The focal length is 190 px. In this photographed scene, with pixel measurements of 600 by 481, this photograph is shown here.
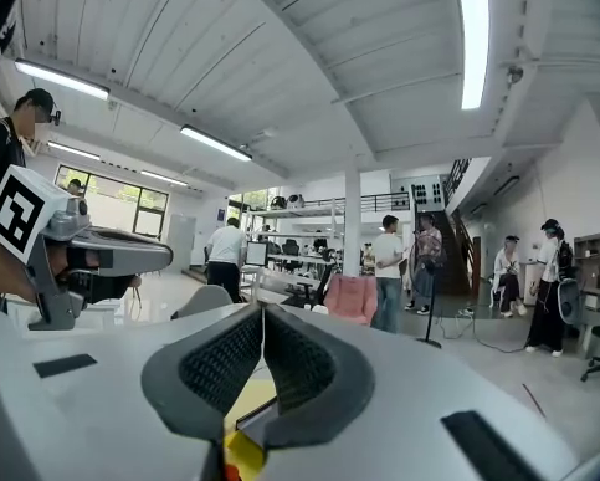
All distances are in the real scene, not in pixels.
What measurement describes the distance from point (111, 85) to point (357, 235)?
4211mm

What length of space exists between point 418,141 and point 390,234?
1.525 m

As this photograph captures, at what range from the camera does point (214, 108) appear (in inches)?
78.47

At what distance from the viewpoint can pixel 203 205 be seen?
565.8 centimetres

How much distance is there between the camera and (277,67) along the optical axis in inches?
55.69

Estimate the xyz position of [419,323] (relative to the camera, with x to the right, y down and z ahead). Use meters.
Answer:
(1.822, 1.275, 2.660)

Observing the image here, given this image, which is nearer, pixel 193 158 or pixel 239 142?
pixel 239 142

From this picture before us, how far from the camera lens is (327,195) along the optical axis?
700.0cm

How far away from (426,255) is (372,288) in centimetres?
97.8

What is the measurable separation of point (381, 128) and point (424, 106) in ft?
2.211

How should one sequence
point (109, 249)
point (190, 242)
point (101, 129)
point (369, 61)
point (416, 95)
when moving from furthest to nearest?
point (190, 242), point (101, 129), point (416, 95), point (369, 61), point (109, 249)

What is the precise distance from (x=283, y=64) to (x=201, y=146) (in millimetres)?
2397

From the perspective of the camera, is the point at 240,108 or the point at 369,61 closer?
the point at 369,61

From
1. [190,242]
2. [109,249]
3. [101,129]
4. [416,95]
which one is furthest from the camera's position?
[190,242]

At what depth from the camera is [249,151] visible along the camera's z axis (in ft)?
10.600

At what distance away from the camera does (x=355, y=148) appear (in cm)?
299.9

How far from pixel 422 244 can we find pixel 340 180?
4.863 m

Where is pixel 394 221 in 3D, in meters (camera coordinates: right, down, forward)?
(1.402, -0.247, 2.730)

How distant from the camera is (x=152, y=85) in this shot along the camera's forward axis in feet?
4.446

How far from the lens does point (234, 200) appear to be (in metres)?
5.630

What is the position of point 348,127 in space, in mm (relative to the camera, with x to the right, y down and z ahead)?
(661, -1397, 2142)

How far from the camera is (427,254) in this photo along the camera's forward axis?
2.646 metres

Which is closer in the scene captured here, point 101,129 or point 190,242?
point 101,129
